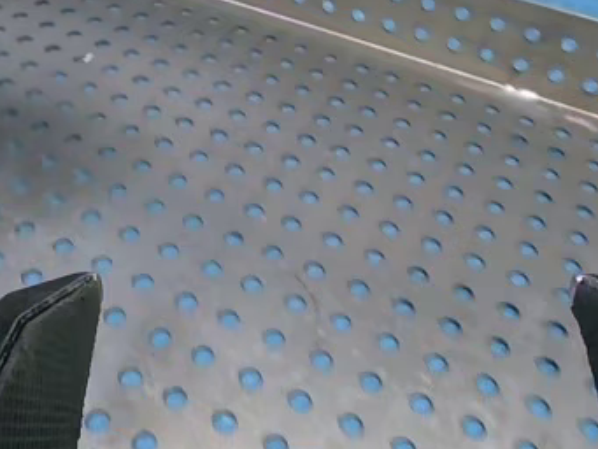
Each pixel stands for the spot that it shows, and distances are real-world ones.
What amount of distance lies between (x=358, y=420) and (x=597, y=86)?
0.588 ft

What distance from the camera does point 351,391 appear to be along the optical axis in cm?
18.7

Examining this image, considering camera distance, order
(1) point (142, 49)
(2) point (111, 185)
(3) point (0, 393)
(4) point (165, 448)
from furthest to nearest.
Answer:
(1) point (142, 49) → (2) point (111, 185) → (4) point (165, 448) → (3) point (0, 393)

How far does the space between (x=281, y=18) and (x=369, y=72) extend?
54 millimetres

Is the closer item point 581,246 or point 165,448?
point 165,448

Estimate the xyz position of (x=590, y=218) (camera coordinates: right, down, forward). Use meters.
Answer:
(0.099, -0.002, 0.243)

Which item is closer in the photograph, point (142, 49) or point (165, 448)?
point (165, 448)

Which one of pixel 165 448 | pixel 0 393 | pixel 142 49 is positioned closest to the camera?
pixel 0 393

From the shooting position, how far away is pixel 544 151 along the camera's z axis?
10.51 inches

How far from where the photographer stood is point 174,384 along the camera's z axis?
181 millimetres

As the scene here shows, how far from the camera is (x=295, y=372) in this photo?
0.620ft

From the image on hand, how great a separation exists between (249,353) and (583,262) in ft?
0.376

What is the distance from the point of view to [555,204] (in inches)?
9.68

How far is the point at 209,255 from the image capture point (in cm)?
21.4

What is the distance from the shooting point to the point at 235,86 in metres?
0.277

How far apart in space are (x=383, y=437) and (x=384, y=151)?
115mm

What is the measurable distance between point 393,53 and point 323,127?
0.209 ft

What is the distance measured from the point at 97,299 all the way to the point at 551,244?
0.574 ft

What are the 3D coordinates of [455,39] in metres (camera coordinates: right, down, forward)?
(0.065, -0.078, 0.296)

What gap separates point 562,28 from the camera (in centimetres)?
28.0

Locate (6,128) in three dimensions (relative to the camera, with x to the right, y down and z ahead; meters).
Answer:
(-0.106, -0.035, 0.244)

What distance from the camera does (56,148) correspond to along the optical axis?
239mm
